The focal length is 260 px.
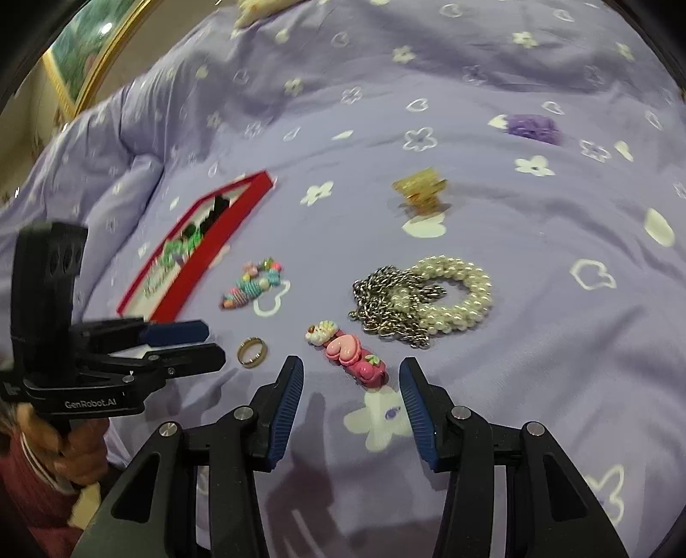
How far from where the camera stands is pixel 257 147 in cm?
48.8

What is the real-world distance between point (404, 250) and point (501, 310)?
0.088 metres

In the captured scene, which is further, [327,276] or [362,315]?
[327,276]

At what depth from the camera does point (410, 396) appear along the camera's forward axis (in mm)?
100

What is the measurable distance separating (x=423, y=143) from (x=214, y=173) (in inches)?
19.69

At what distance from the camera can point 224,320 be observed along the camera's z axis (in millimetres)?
217

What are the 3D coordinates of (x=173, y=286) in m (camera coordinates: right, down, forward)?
(-0.199, -0.009, 0.252)

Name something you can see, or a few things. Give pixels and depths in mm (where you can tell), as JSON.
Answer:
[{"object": "colourful bead bracelet", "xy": [253, 286]}, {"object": "purple scrunchie", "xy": [532, 127], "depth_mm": 204}, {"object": "pearl bracelet", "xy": [425, 296]}, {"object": "pillow bulge", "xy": [107, 180]}, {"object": "metal ring", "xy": [252, 352]}, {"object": "pink hair clip", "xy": [347, 354], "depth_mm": 142}]

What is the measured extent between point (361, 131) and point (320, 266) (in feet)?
0.891

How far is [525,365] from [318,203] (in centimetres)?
25.6

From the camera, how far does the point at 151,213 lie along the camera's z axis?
61.8 cm

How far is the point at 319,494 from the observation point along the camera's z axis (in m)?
0.103

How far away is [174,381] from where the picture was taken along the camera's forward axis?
18.2cm

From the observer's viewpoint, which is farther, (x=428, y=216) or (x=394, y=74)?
(x=394, y=74)

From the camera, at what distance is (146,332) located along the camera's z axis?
0.159 metres

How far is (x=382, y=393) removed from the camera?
131 millimetres

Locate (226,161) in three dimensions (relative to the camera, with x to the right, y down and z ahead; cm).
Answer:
(-28.8, -31.3, 51.9)
